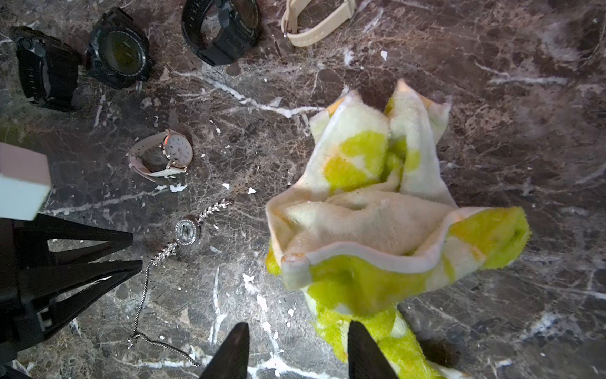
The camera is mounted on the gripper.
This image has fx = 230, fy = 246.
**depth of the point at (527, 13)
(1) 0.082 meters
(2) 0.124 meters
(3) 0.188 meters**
3

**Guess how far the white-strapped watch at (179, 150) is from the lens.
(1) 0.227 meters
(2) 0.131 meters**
1

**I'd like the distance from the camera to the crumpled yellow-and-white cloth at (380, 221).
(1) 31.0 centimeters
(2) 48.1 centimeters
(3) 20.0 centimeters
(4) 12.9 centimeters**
4

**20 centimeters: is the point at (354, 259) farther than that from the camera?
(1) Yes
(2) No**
2

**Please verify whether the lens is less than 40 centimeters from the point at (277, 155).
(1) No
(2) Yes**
2

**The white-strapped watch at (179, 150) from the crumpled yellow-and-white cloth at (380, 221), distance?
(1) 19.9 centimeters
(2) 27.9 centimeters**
1

